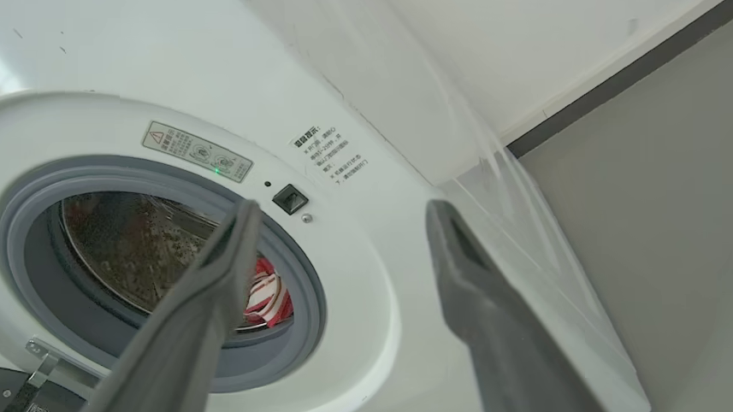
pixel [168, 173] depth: 32.8 centimeters
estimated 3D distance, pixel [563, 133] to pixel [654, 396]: 56.0 centimeters
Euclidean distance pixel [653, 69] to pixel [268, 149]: 85.6 centimeters
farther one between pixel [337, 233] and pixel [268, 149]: Pixel [337, 233]
